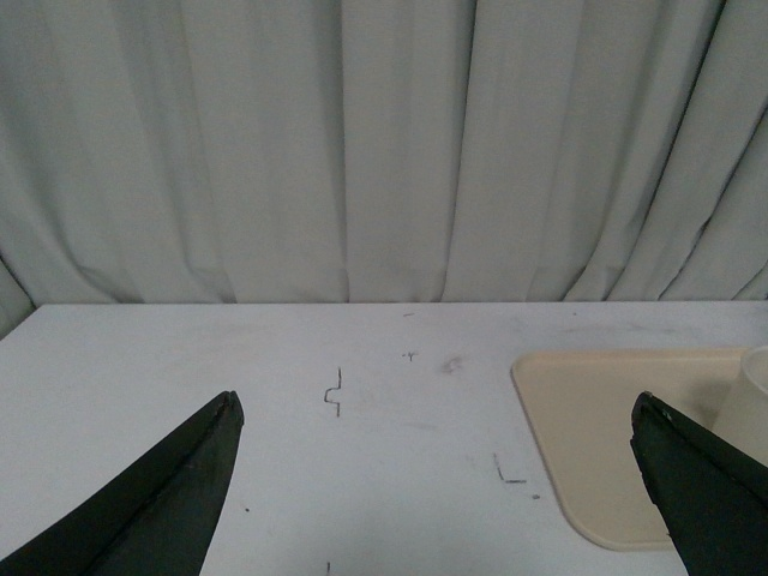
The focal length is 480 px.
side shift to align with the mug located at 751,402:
right by 28 centimeters
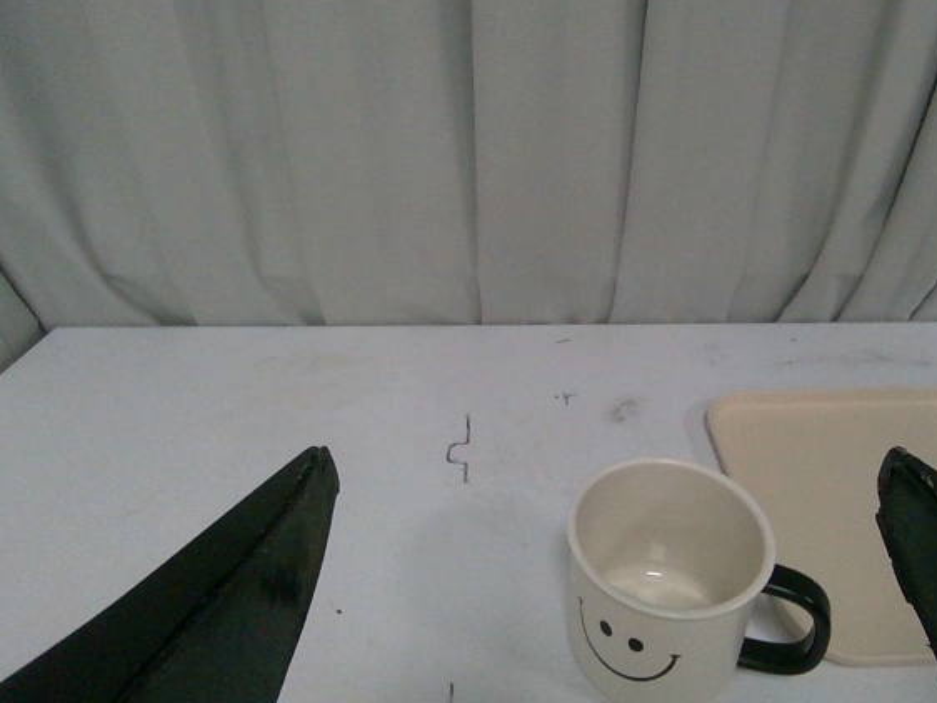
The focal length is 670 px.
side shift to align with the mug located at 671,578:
right by 7 centimeters
